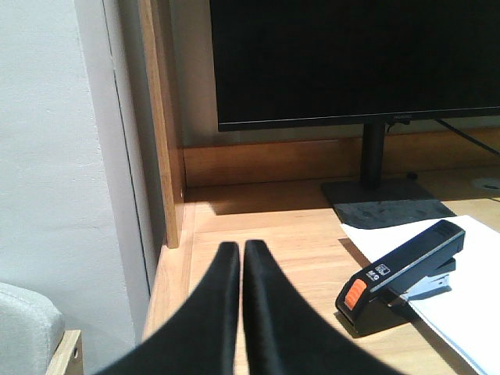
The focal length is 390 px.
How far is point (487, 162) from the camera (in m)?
0.771
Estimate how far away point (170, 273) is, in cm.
48.4
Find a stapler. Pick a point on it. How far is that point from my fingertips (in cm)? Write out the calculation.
Where the fingertips would meet: at (241, 267), depth ≈ 12.0 cm
Stapler: at (414, 271), depth ≈ 37.5 cm
Ahead = object depth - fingertip depth = 37.5 - 12.0 = 25.5 cm
Right of the fingertips ≈ 16.6 cm
Down from the fingertips ≈ 6.7 cm
Distance = √(ahead² + right² + down²) = √(25.5² + 16.6² + 6.7²) = 31.2 cm
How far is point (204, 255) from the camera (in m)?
0.521
